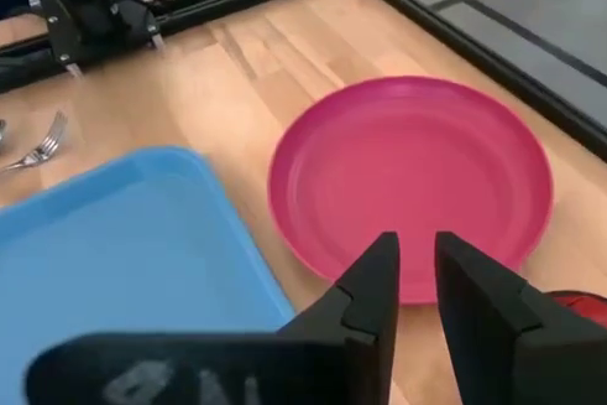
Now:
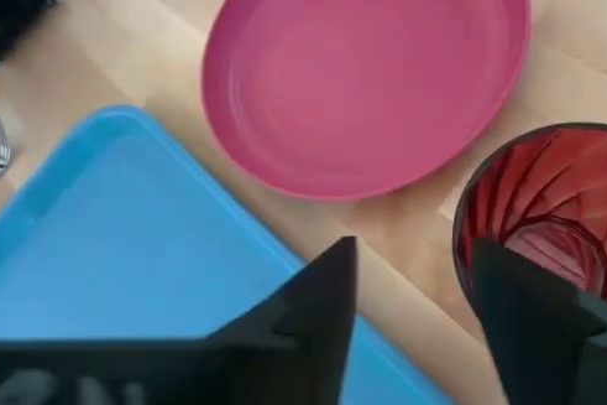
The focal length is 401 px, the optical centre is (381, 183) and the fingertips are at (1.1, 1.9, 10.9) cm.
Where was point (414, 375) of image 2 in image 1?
out of view
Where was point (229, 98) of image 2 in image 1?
[288, 177]
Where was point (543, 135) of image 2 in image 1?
[561, 297]
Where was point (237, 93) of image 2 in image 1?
[296, 176]
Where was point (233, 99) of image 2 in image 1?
[291, 179]
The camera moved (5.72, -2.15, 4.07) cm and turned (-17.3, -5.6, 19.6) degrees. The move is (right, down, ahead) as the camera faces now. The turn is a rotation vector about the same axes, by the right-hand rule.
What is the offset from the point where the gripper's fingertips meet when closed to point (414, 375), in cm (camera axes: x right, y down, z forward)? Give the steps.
Same point in image 1: out of view, so can't triangulate
Depth by eye ≈ 23.1 cm
Right of the camera = (x − centre x) × depth / focal length = (414 − 381) × 23.1 / 401 = 1.9 cm
Down from the camera = (y − centre y) × depth / focal length = (375 − 183) × 23.1 / 401 = 11.1 cm
Offset = (right, down, depth) − fingertips = (1.9, 11.1, 23.1) − (1.1, 1.9, 10.9) = (0.8, 9.2, 12.2) cm
Is that point where the fingertips would close? no
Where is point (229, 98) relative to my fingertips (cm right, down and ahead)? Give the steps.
Same point in image 1: (288, 177)
Lens distortion: small
Corrected for the turn = (288, 177) rotated by (17.3, 5.6, -19.6) degrees = (308, 82)
Parallax in x = 308 − 229 = 79 px
Pixels from centre = 308 − 381 = -73 px
Depth = (focal length × move right − pixels from centre × move ahead) / parallax = (401 × 5.72 − (-73) × 4.07) / 79 = (2293.72 − (-297.11)) / 79 = 2590.83 / 79 = 32.8 cm
Right of the camera = (x − centre x) × depth / focal length = (229 − 381) × 32.8 / 401 = -12.4 cm
Down from the camera = (y − centre y) × depth / focal length = (98 − 183) × 32.8 / 401 = -7.0 cm
Offset = (right, down, depth) − fingertips = (-12.4, -7.0, 32.8) − (1.1, 1.9, 10.9) = (-13.5, -8.9, 21.9) cm
Is that point where the fingertips would close? no
